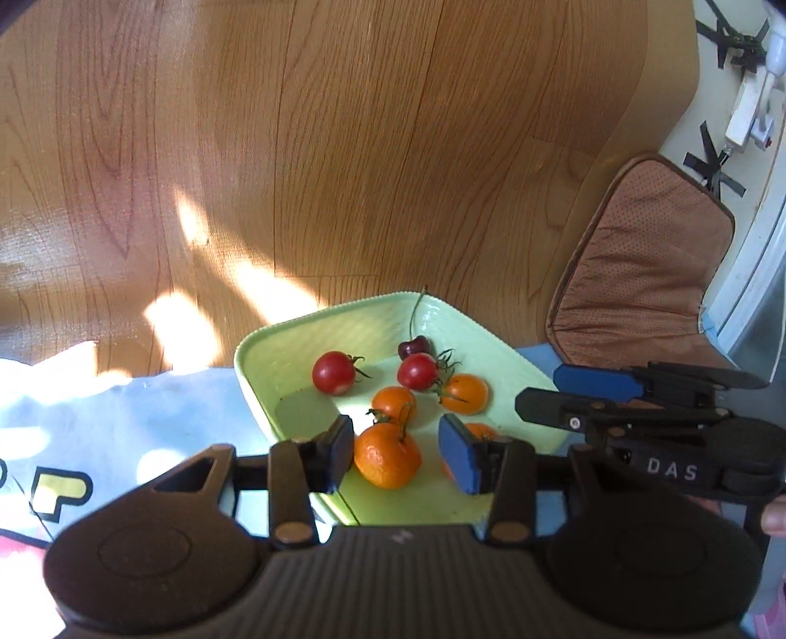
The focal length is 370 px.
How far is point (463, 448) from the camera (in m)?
0.11
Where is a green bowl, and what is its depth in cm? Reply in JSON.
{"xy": [274, 360], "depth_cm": 23.7}
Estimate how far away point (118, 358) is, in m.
0.24
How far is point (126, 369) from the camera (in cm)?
23.4
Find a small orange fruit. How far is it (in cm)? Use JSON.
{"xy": [388, 460], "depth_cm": 18.9}
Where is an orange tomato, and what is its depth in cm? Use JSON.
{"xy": [465, 393], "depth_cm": 25.3}
